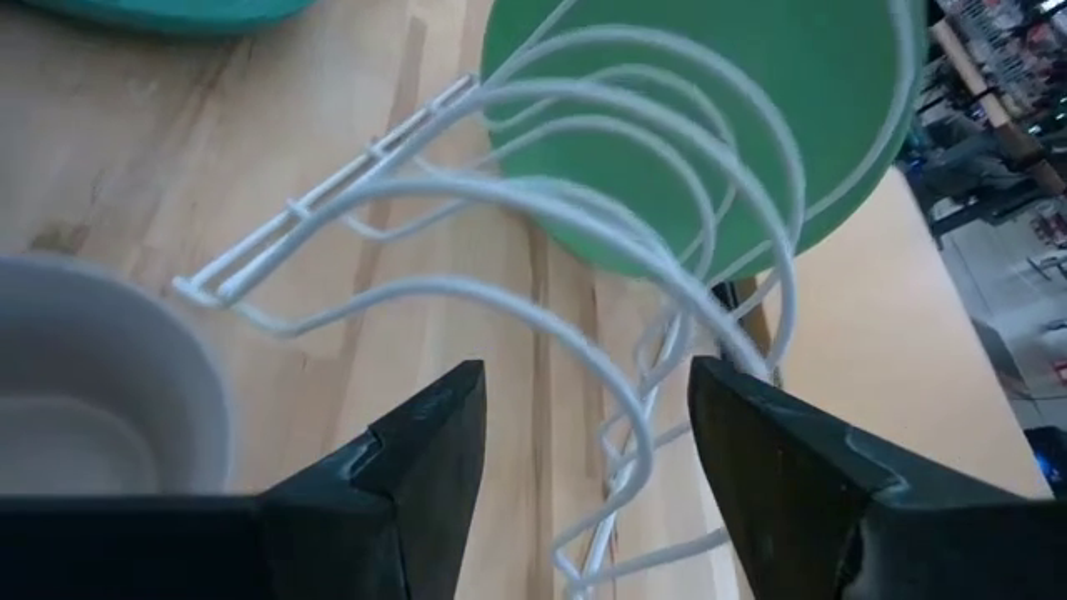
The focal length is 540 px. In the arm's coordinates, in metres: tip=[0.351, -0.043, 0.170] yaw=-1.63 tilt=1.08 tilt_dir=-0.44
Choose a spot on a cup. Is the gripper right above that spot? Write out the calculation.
Cup: at (112, 389)
Where the gripper would land: (315, 535)
Offset right in the image: about -0.088 m
Offset up in the image: about 0.034 m
Image right, in the arm's axes = (cos(yaw), sin(yaw)) = (cos(-1.63), sin(-1.63)) = (-0.059, -0.998)
Image up, in the arm's axes = (-sin(yaw), cos(yaw)) = (0.998, -0.059)
Move = offset right * image right + offset up * image up = -0.088 * (-0.059, -0.998) + 0.034 * (0.998, -0.059) = (0.039, 0.086) m
Target = tip + move = (0.351, -0.043) + (0.039, 0.086) = (0.390, 0.043) m
Length of the move = sqrt(0.039^2 + 0.086^2) = 0.094 m
Lined up (within 0.02 m)? 0.094 >= 0.02, so no
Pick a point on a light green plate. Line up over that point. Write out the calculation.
Light green plate: at (812, 47)
Where the gripper would land: (315, 535)
Offset right in the image: about 0.147 m
Offset up in the image: about 0.227 m
Image right, in the arm's axes = (cos(yaw), sin(yaw)) = (cos(-1.63), sin(-1.63)) = (-0.059, -0.998)
Image up, in the arm's axes = (-sin(yaw), cos(yaw)) = (0.998, -0.059)
Move = offset right * image right + offset up * image up = 0.147 * (-0.059, -0.998) + 0.227 * (0.998, -0.059) = (0.218, -0.160) m
Target = tip + move = (0.351, -0.043) + (0.218, -0.160) = (0.569, -0.203) m
Length of the move = sqrt(0.218^2 + (-0.160)^2) = 0.270 m
Lined up to begin with (within 0.02 m)? 0.270 >= 0.02, so no
